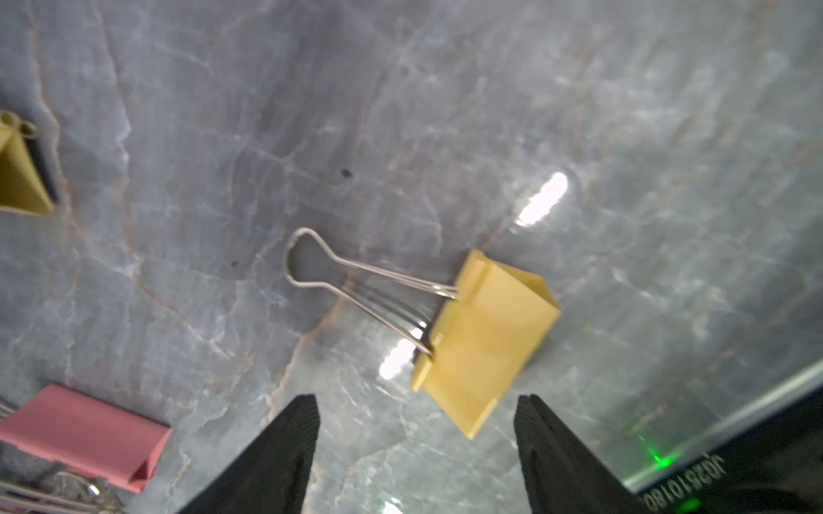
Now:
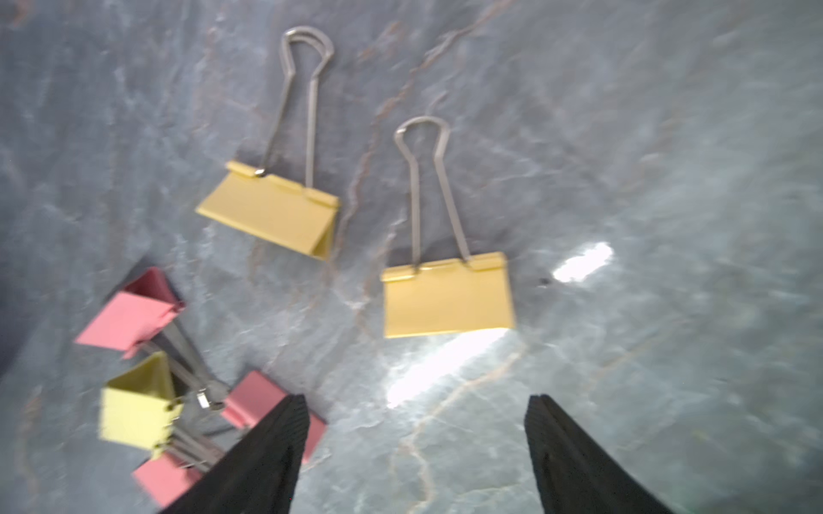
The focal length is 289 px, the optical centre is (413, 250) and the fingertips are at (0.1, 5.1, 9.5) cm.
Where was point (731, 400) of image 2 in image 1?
[616, 277]
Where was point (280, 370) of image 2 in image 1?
[85, 377]
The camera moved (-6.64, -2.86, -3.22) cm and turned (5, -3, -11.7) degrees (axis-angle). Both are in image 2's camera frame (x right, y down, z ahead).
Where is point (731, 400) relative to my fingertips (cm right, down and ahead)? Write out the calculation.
In image 1: (616, 277)
Lens distortion: small
Corrected for the turn = (616, 277) rotated by (-5, 3, 11.7) degrees = (630, 349)
Disparity in x = 630 − 731 = -101 px
Pixels from centre = 630 − 413 = 217 px
Depth = (focal length × move right − pixels from centre × move ahead) / disparity = (289 × (-6.64) − 217 × (-3.22)) / (-101) = (-1918.96 − (-698.74)) / (-101) = -1220.22 / (-101) = 12.1 cm
Right of the camera ≈ 13.4 cm
Down from the camera ≈ 5.9 cm
Offset = (right, down, depth) − fingertips = (13.4, 5.9, 12.1) − (0.1, 5.1, 9.5) = (13.3, 0.8, 2.6) cm
Would closing now pinch that exact spot? no
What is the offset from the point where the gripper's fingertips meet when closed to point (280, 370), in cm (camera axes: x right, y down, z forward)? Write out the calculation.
In image 1: (85, 377)
Lens distortion: small
Corrected for the turn = (85, 377) rotated by (-5, 3, 11.7) degrees = (88, 332)
Disparity in x = 88 − 280 = -192 px
Pixels from centre = 88 − 413 = -325 px
Depth = (focal length × move right − pixels from centre × move ahead) / disparity = (289 × (-6.64) − (-325) × (-3.22)) / (-192) = (-1918.96 − 1046.5) / (-192) = -2965.46 / (-192) = 15.4 cm
Right of the camera ≈ -7.2 cm
Down from the camera ≈ 6.0 cm
Offset = (right, down, depth) − fingertips = (-7.2, 6.0, 15.4) − (0.1, 5.1, 9.5) = (-7.3, 0.9, 5.9) cm
Would closing now pinch that exact spot? no
